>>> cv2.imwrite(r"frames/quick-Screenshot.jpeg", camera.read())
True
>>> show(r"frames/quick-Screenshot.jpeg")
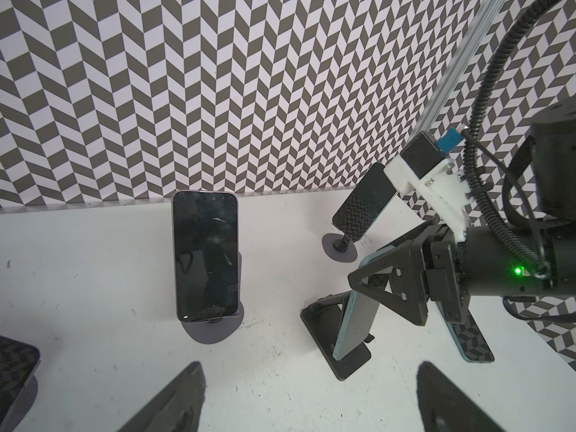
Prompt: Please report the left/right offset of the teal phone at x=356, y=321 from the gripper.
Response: right by 66 millimeters

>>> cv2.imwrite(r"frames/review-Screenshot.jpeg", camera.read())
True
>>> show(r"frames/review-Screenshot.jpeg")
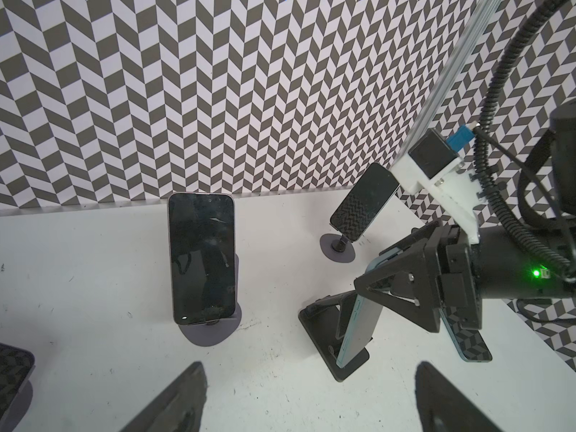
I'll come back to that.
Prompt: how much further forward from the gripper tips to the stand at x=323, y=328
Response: 225 millimeters

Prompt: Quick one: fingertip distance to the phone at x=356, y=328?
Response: 196 millimeters

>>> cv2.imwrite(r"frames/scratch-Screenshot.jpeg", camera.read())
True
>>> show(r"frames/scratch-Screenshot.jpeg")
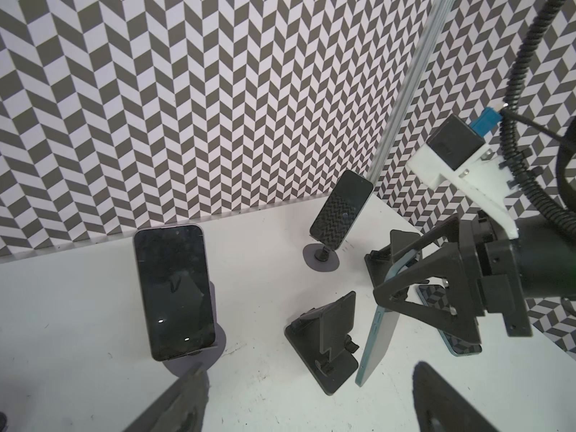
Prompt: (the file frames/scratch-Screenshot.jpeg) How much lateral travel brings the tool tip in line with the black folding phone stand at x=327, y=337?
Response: right by 33 millimeters

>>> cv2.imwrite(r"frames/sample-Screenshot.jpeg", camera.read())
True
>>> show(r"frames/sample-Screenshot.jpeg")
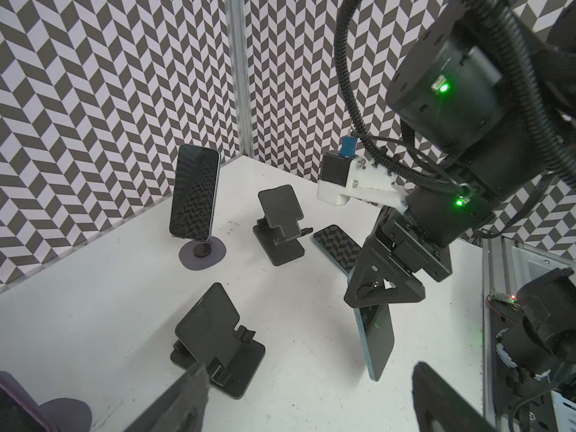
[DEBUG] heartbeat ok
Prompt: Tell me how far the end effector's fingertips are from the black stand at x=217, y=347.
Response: 236 millimeters

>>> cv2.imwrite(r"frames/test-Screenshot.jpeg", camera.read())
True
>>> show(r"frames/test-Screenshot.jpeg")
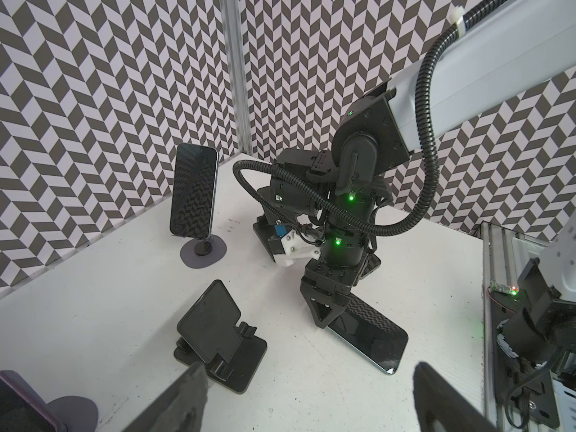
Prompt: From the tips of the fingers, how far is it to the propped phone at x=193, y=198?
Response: 384 millimeters

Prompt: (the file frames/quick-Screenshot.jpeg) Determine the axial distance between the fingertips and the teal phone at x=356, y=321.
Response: 160 millimeters

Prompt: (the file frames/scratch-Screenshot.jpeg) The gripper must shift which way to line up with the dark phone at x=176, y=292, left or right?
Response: left

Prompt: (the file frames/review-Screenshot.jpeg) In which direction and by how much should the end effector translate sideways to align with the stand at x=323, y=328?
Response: right by 34 millimeters

